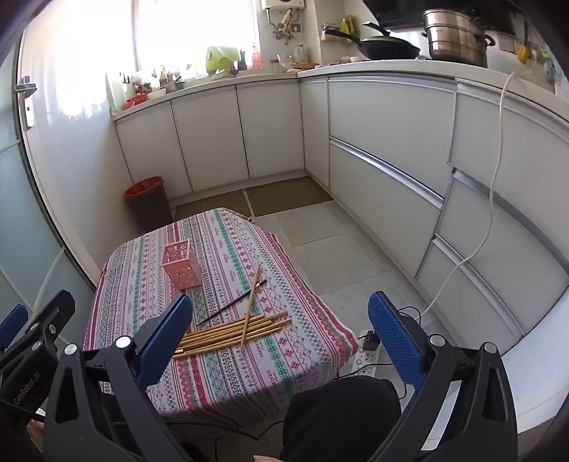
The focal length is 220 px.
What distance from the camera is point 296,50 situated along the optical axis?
51.95 inches

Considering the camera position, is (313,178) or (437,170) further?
(313,178)

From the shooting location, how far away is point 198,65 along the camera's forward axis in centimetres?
131.8

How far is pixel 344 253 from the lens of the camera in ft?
3.079

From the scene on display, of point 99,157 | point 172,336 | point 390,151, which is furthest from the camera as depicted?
point 99,157

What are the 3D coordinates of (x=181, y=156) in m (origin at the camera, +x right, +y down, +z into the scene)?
(-0.634, -0.497, 1.232)

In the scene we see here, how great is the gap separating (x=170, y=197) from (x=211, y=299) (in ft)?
3.758

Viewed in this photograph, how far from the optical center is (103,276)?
56.2 centimetres

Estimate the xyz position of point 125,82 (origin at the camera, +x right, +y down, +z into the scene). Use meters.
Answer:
(-1.154, -1.126, 1.007)

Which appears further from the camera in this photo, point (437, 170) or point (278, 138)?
point (278, 138)

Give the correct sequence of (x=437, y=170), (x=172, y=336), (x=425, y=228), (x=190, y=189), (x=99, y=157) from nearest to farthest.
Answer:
(x=172, y=336)
(x=437, y=170)
(x=425, y=228)
(x=99, y=157)
(x=190, y=189)

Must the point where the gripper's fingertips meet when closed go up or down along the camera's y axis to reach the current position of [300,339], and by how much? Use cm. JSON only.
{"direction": "down", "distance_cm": 16.9}

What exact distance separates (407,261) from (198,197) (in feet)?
4.366

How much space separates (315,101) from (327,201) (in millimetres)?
604

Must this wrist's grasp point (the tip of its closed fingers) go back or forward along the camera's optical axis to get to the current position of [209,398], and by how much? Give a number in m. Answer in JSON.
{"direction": "forward", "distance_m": 0.169}

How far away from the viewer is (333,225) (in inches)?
43.58

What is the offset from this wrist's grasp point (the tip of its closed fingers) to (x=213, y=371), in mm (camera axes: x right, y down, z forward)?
(-129, 225, 215)

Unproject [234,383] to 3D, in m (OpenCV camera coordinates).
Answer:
(-0.084, 0.272, 0.324)

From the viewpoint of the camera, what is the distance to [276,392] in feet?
1.117

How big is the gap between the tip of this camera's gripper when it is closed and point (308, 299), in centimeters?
36.2

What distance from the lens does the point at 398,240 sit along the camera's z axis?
730 millimetres

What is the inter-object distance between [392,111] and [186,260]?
0.739 metres

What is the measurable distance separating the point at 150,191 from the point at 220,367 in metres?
1.037

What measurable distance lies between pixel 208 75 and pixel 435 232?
1906 millimetres

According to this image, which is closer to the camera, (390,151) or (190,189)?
(390,151)

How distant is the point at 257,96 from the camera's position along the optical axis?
1.144 meters

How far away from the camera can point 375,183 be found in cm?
78.7
